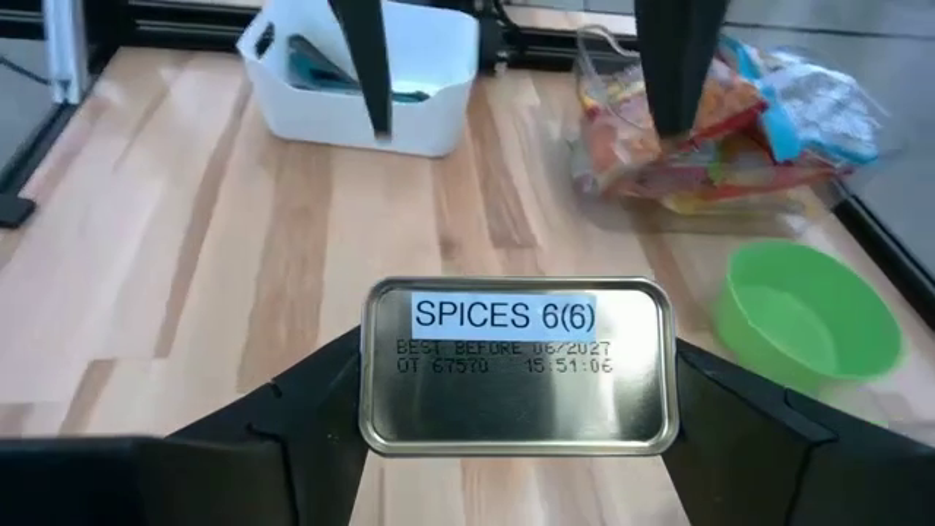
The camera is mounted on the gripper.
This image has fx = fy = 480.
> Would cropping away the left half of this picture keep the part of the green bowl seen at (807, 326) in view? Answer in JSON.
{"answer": "yes"}
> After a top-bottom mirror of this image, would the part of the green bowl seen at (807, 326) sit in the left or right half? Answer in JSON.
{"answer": "right"}
